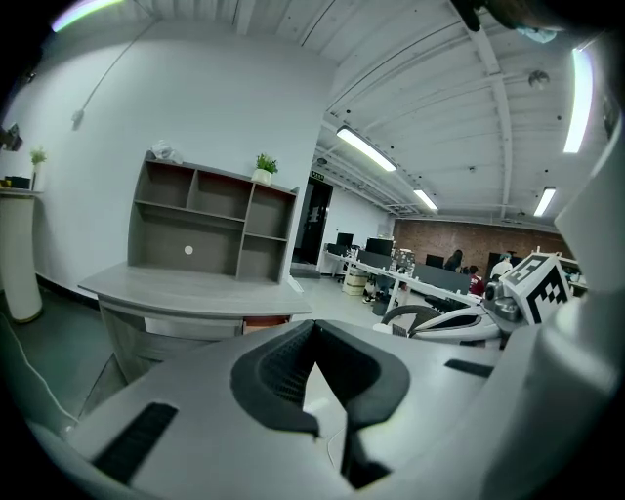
camera to the drawer seen at (x=266, y=320) distance pls
Say it as you would aloud. -> sixty centimetres
Compute the depth of the spot at (x=373, y=313) in camera coordinates. Say it as you would aloud. -> two hundred thirty-three centimetres
Are the camera and the spot at (x=425, y=315) separated by more than 200 centimetres? (Y/N) -> N
